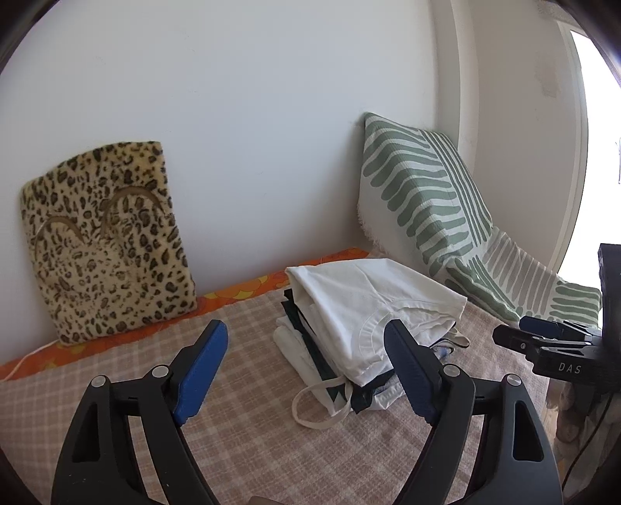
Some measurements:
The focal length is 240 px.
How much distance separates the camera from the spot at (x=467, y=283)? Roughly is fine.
19 in
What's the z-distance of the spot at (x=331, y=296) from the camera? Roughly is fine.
12 in
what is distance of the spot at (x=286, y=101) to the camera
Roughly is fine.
19 in
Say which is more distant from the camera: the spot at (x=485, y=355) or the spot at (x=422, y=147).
the spot at (x=422, y=147)
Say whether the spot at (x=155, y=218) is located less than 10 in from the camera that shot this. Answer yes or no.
no
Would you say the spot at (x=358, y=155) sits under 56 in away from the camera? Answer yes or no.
yes
